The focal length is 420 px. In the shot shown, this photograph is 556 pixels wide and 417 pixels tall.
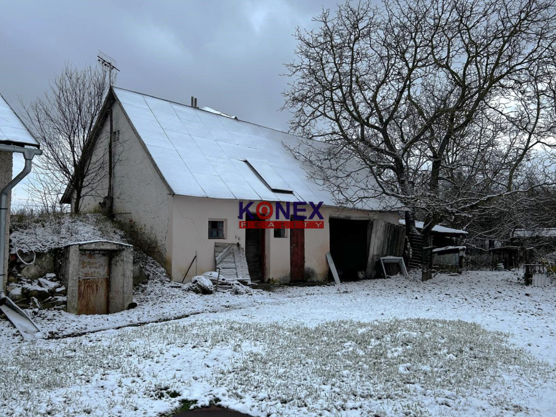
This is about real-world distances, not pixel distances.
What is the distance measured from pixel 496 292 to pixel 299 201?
690 centimetres

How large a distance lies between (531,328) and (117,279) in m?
8.79

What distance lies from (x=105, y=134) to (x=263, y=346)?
1172 cm

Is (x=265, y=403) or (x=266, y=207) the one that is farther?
(x=266, y=207)

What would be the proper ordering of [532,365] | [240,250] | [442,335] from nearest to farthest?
[532,365], [442,335], [240,250]

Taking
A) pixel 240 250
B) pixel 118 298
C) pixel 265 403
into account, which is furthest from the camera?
pixel 240 250

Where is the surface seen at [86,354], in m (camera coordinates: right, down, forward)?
(-2.66, 2.04, 5.80)

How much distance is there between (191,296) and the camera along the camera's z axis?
1076 cm

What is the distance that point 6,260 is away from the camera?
27.4 feet

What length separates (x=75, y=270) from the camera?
9.16m

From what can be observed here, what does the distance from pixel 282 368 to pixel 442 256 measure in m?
18.2

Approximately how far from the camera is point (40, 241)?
951cm

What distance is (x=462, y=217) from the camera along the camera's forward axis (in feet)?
60.0

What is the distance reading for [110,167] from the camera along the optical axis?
47.5 feet

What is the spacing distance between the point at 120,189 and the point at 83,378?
1007 centimetres

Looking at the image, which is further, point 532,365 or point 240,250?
point 240,250

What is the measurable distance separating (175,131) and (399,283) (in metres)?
9.75

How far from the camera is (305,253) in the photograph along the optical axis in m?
15.4

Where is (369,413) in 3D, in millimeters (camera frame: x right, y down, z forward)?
(850, 1899, 3841)

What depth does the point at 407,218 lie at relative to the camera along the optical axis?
17.1 meters

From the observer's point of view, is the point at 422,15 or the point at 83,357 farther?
the point at 422,15

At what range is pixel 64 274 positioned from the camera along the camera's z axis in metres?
9.14

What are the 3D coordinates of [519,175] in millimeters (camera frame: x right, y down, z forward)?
(7821, -1052, 13486)
